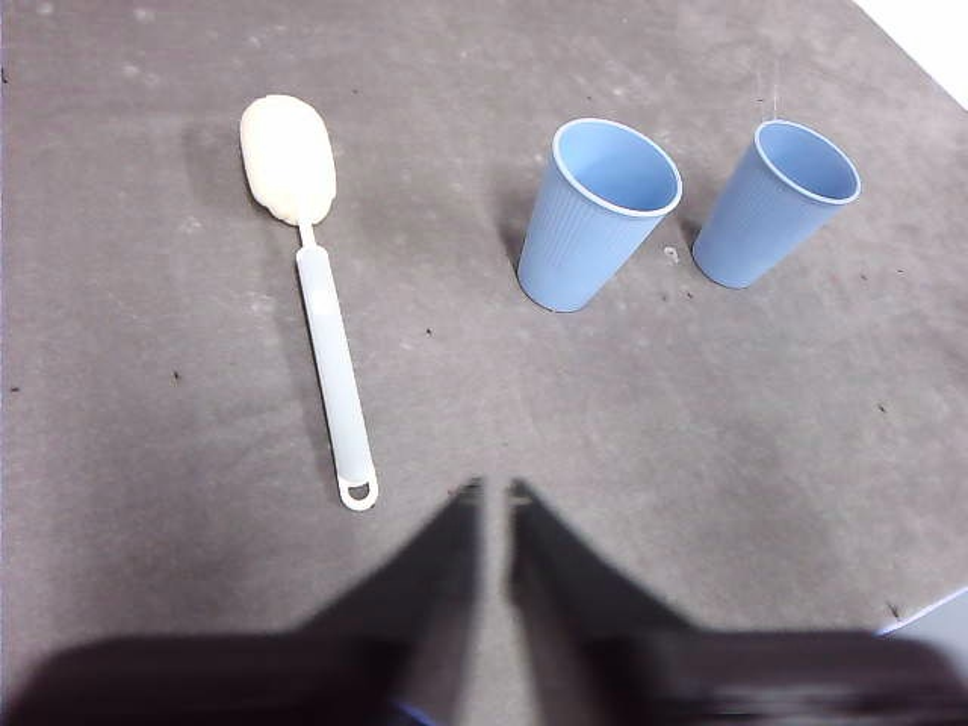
From the tips of the fingers, how far forward along the approach axis is the cup brush handle? Answer: roughly 225 millimetres
L/R offset to the cup brush handle from the tips? Answer: left: 84 millimetres
